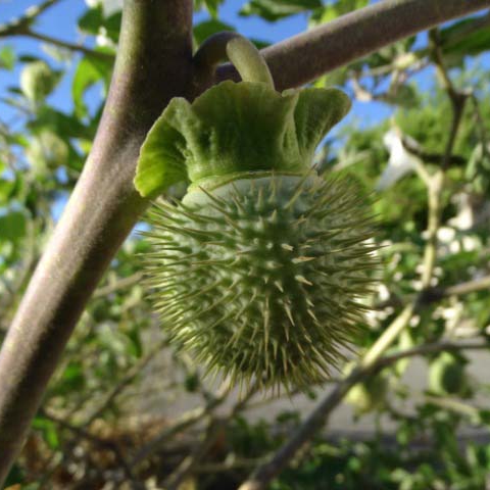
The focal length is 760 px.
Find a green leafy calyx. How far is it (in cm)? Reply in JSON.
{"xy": [237, 135], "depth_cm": 13.0}
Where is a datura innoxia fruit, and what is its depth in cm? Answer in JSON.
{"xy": [254, 235], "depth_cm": 13.4}
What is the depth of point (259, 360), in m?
0.14
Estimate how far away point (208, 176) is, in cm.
13.5
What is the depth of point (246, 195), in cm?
13.4
